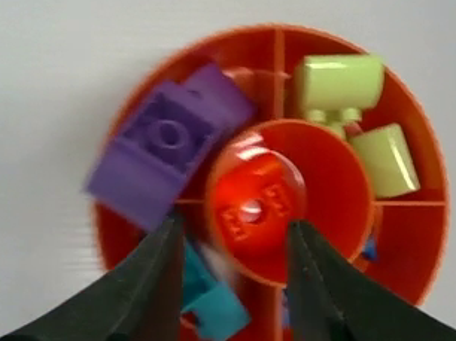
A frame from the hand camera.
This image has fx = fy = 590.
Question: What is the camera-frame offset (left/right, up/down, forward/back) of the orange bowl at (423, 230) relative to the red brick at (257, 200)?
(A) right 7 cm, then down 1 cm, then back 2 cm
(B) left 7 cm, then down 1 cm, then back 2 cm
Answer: A

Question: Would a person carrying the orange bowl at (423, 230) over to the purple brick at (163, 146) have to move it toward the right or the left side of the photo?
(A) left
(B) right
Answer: A

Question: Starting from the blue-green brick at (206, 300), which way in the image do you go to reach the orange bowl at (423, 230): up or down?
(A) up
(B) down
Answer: A

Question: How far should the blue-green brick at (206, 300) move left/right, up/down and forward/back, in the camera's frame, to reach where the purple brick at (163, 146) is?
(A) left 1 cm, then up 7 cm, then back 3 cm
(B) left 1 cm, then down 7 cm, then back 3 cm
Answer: A

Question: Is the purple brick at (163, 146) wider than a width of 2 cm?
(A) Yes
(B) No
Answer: A

